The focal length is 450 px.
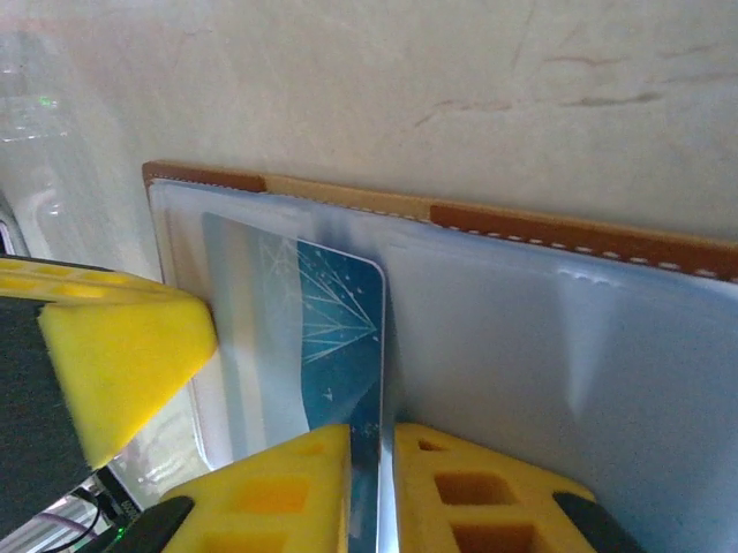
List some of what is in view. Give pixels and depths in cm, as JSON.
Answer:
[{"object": "teal credit card", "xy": [340, 334], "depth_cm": 9.1}]

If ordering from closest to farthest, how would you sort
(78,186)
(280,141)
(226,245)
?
(280,141), (226,245), (78,186)

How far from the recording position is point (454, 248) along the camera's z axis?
0.236 feet

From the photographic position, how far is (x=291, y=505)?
2.78 inches

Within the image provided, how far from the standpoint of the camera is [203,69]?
0.329ft

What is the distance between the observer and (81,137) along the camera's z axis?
0.165 meters

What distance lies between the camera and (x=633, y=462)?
0.064m

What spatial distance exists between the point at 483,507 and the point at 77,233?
21.8 cm

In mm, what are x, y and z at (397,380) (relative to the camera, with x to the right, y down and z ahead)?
(7, 20, 88)

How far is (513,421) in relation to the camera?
7.5 centimetres

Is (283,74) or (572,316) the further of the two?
(283,74)

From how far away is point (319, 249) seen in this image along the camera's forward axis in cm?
8.9

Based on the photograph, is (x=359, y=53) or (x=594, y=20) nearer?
(x=594, y=20)

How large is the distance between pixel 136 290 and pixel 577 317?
9.7 cm

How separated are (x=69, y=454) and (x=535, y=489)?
87 millimetres

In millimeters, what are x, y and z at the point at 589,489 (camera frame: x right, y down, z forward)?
(35, 32, 69)

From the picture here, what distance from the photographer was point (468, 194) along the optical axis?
67 millimetres

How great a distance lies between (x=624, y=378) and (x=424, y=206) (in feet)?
0.124
